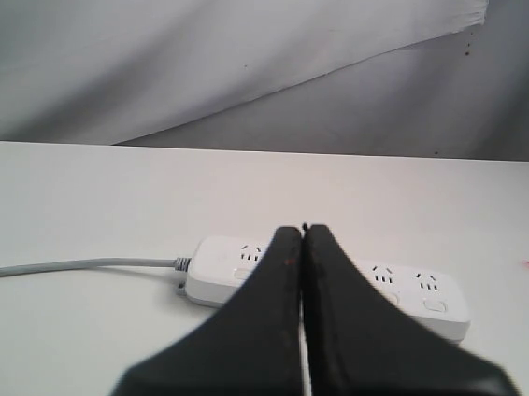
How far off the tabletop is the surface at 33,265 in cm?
0.0 centimeters.
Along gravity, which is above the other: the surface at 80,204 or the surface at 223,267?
The surface at 223,267.
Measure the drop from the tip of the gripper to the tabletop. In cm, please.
21.0 centimeters.
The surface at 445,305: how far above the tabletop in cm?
2.9 centimeters.
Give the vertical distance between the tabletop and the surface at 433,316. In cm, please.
2.8 centimeters.
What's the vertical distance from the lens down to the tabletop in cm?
28.7 centimeters.
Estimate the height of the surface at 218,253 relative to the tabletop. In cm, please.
2.7 centimeters.
